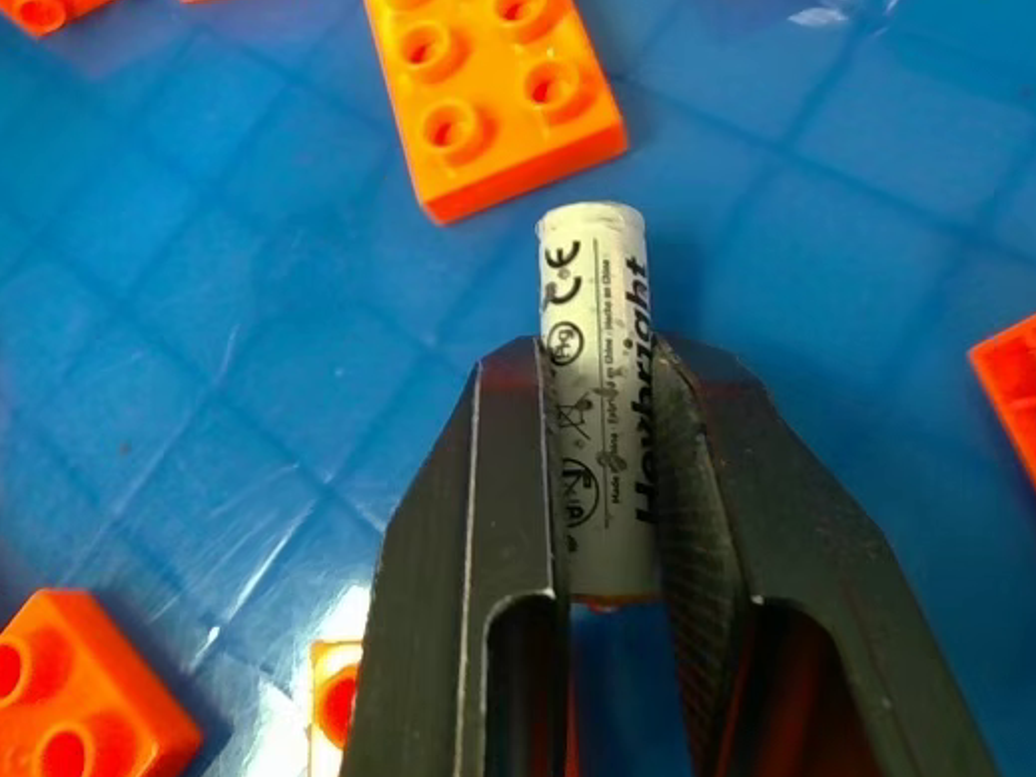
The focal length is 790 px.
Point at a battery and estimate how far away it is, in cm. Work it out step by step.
Location: (595, 286)
Edge pixels: (592, 202), (608, 601)
Apparent size = sqrt((608 - 592)^2 + (601 - 202)^2) = 399 px
Actual size ≈ 4.7 cm
Distance from the camera = focal length * actual size / apparent size = 790 * 4.7 / 399 = 9.3 cm
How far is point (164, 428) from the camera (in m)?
0.12
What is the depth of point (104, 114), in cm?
15.4
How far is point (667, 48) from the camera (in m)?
0.12
